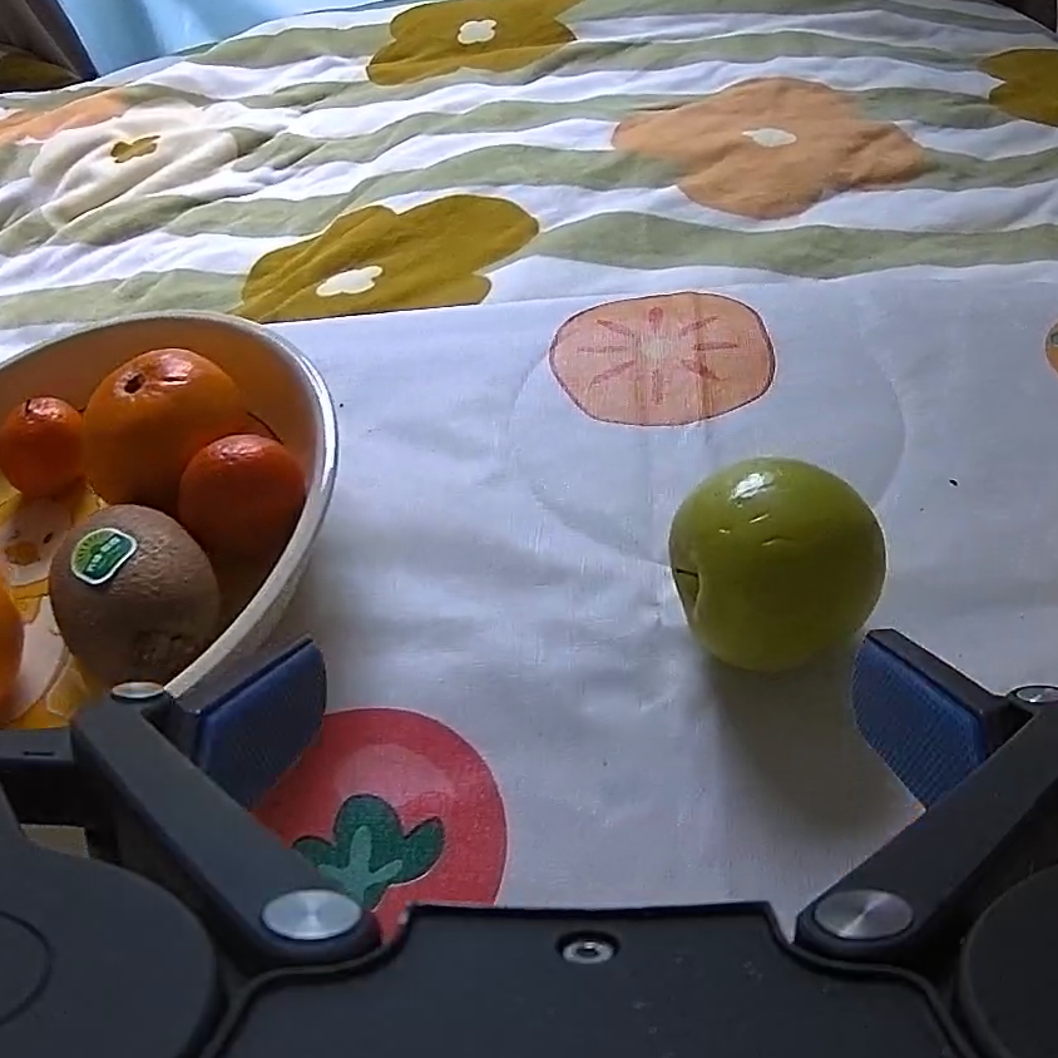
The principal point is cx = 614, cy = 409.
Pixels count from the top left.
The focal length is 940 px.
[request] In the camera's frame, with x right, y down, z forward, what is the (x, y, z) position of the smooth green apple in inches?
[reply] (1.7, 1.2, 8.5)
